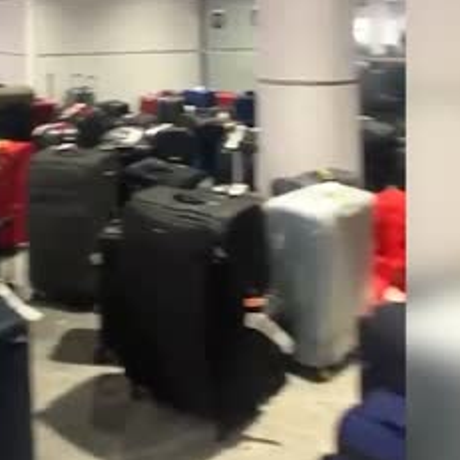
**Question:** 3.6 feet of clearance, enough for the black suitcase near (194, 303)?
**Answer:** Yes.

**Question:** What's your best estimate of how long the black suitcase near (194, 303) is in feet? Just the number.
**Answer:** 2.8

**Question:** Okay, and how long is the gray suitcase near (321, 267) in feet? Just the number.
**Answer:** 2.2

